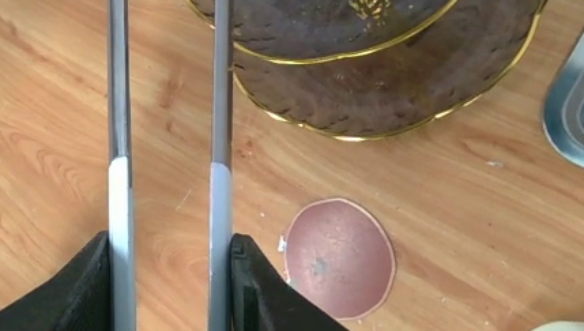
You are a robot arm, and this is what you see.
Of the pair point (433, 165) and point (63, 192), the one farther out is point (63, 192).
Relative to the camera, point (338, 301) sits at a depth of 43.7 cm.
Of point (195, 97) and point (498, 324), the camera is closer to point (498, 324).
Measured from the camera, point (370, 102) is 42.3 cm away.
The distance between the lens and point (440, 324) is 41.5 cm.
